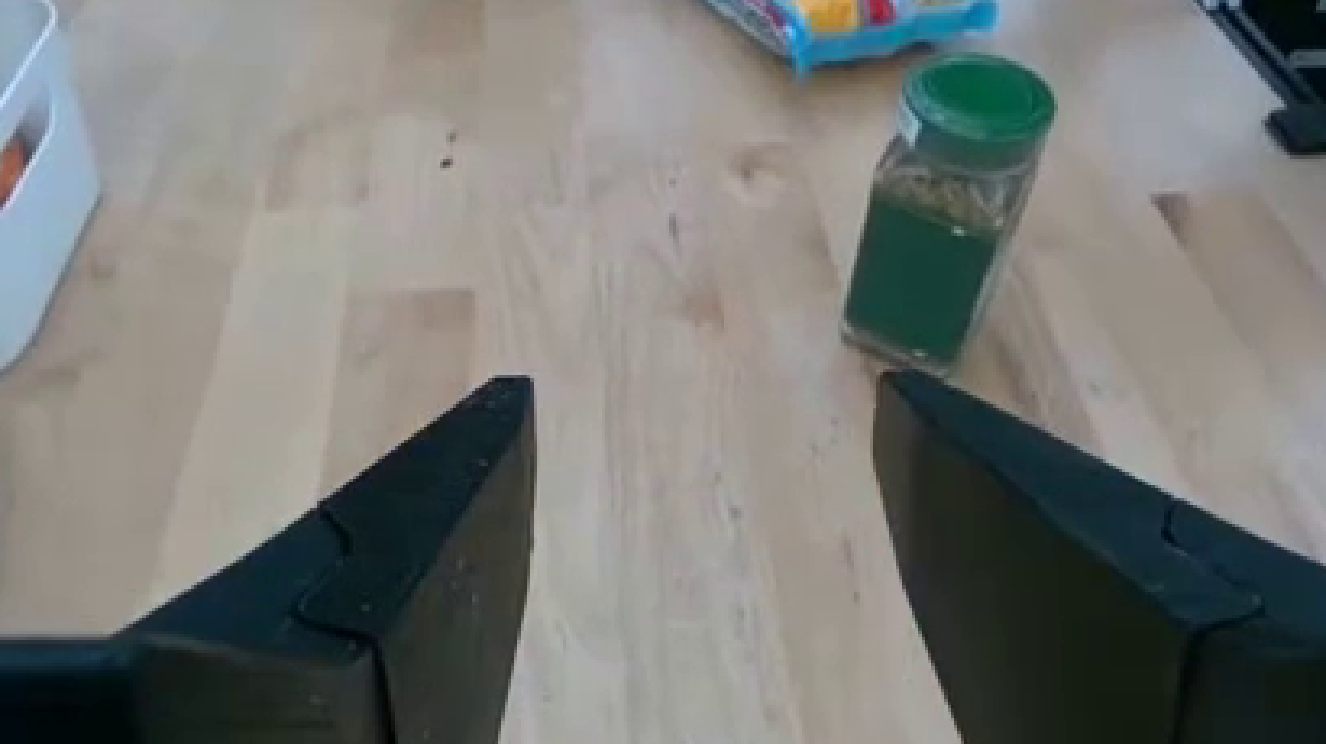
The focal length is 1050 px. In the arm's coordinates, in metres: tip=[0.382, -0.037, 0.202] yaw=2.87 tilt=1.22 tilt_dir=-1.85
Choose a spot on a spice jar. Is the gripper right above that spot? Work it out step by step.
Spice jar: pixel (942, 215)
Going straight down, the gripper lands: below the picture
Gap right in the picture ~ 0.095 m
Gap up in the picture ~ 0.174 m
Picture right, in the arm's axes = (cos(yaw), sin(yaw)) = (cos(2.87), sin(2.87)) = (-0.963, 0.268)
Picture up, in the arm's axes = (-sin(yaw), cos(yaw)) = (-0.268, -0.963)
Move = gap right * picture right + gap up * picture up = 0.095 * (-0.963, 0.268) + 0.174 * (-0.268, -0.963) = (-0.138, -0.142) m
Target = tip + move = (0.382, -0.037) + (-0.138, -0.142) = (0.244, -0.179) m
Length of the move = sqrt((-0.138)**2 + (-0.142)**2) = 0.198 m
Lined up (within 0.02 m)? 0.198 >= 0.02, so no
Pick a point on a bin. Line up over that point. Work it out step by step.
Bin: pixel (11, 198)
Going straight down, the gripper lands: below the picture
Gap right in the picture ~ -0.215 m
Gap up in the picture ~ 0.211 m
Picture right, in the arm's axes = (cos(yaw), sin(yaw)) = (cos(2.87), sin(2.87)) = (-0.963, 0.268)
Picture up, in the arm's axes = (-sin(yaw), cos(yaw)) = (-0.268, -0.963)
Move = gap right * picture right + gap up * picture up = -0.215 * (-0.963, 0.268) + 0.211 * (-0.268, -0.963) = (0.150, -0.261) m
Target = tip + move = (0.382, -0.037) + (0.150, -0.261) = (0.532, -0.298) m
Length of the move = sqrt(0.150**2 + (-0.261)**2) = 0.301 m
Lined up before the move (within 0.02 m)? 0.301 >= 0.02, so no
